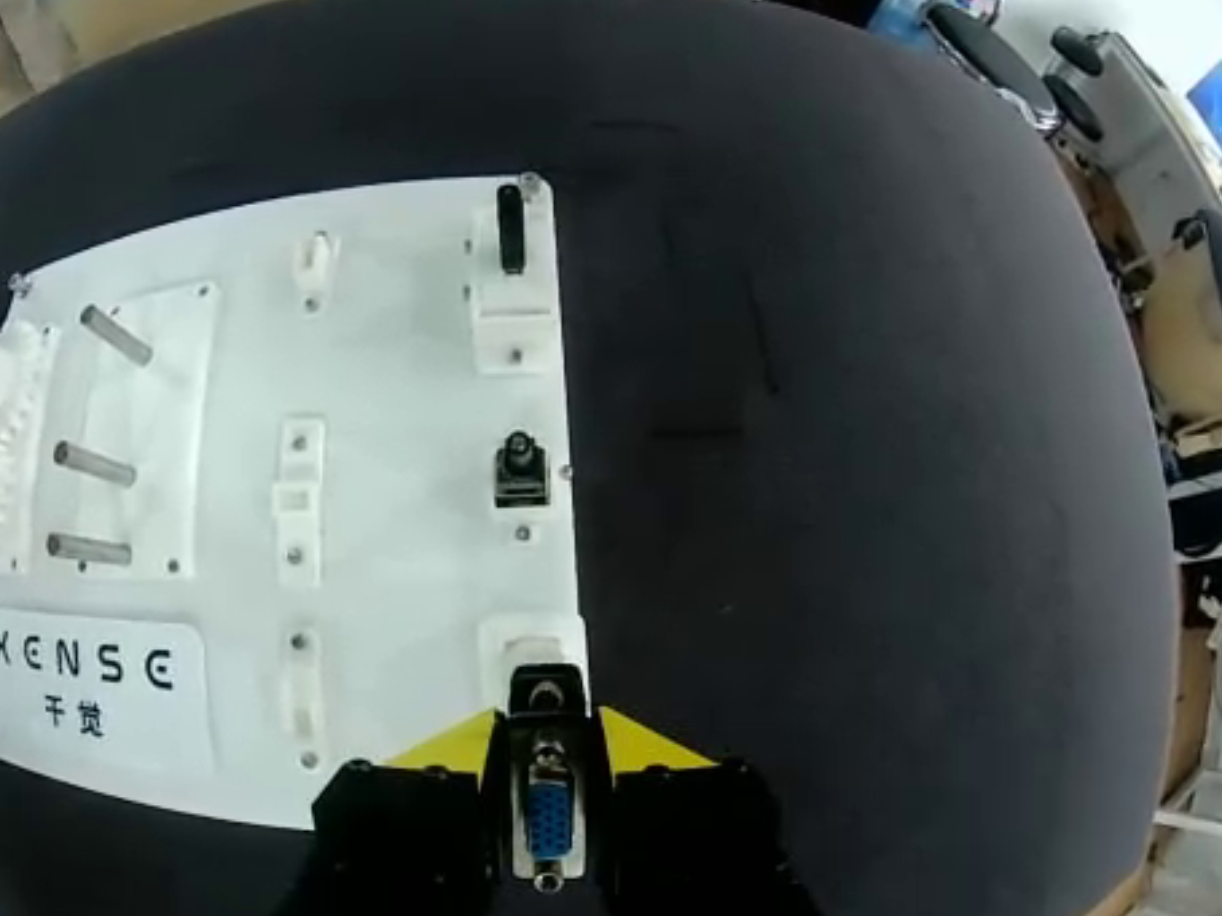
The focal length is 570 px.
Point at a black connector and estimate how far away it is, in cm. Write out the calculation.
Pixel: (519, 466)
Opposite edges: (522, 431), (522, 506)
Size in the image = 506 - 431 = 75 px
Physical size ≈ 2.3 cm
Distance = focal length * physical size / size in the image = 570 * 2.3 / 75 = 17.5 cm
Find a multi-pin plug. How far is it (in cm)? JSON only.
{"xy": [546, 823], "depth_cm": 9.3}
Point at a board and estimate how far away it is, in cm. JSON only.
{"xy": [393, 420], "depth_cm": 18.9}
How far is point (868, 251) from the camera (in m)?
0.233
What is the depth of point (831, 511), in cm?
21.0
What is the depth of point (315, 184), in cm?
20.8
